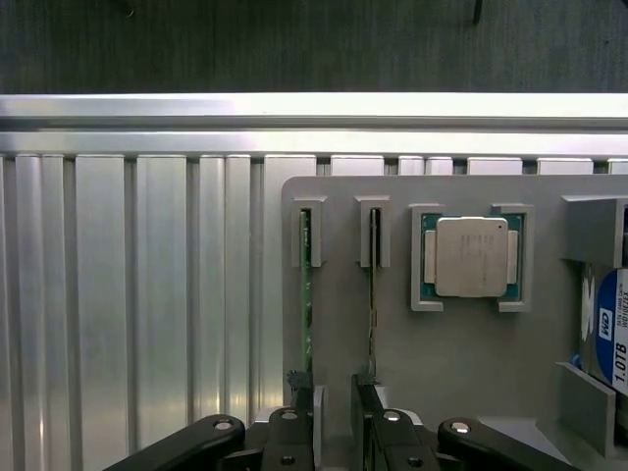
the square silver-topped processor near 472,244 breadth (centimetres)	3.8
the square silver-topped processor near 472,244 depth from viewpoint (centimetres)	20.6
